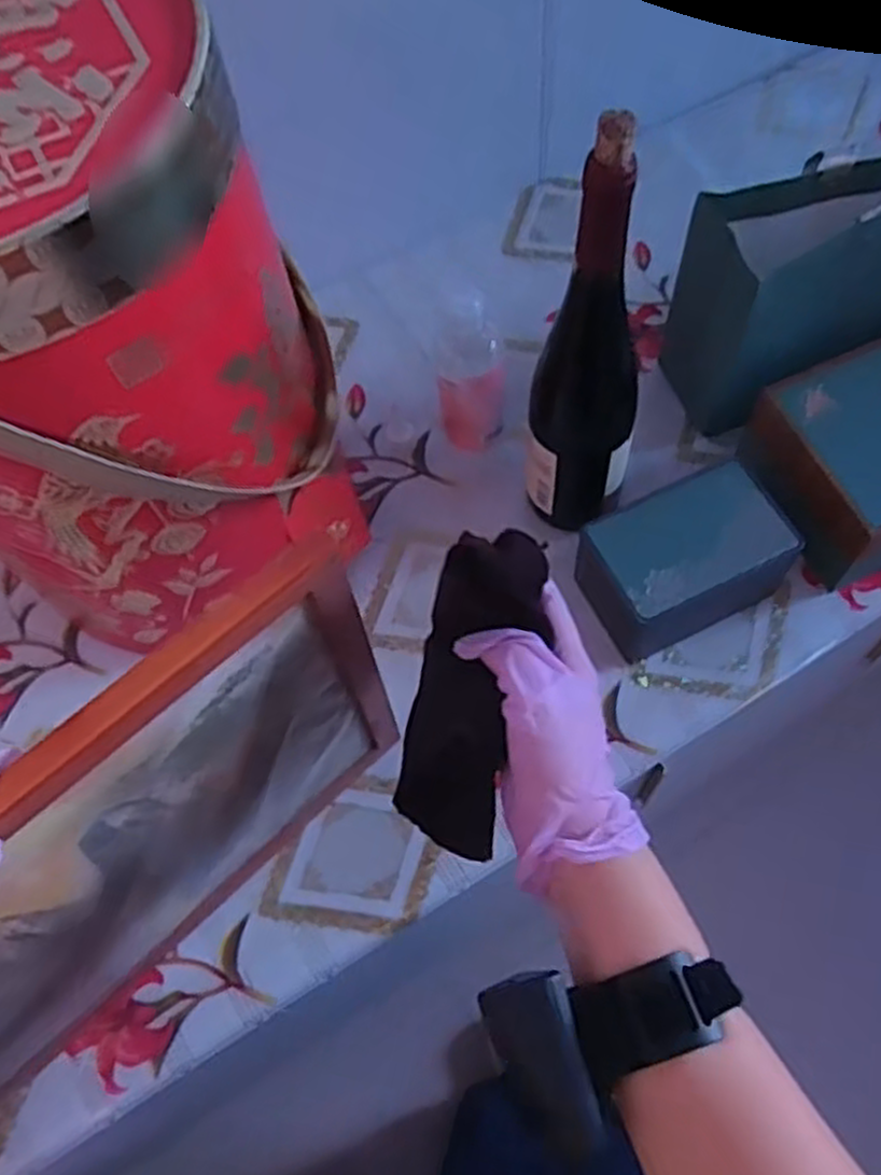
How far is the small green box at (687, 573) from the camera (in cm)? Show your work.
Edge pixels: (588, 603), (778, 510)
Actual size ≈ 16.9 cm
Size in pixels = √((778 − 588)² + (603 − 510)²) = 212 px
Focal length ≈ 840 px
Depth = focal length × actual size / size in pixels = 840 × 16.9 / 212 = 67.0 cm
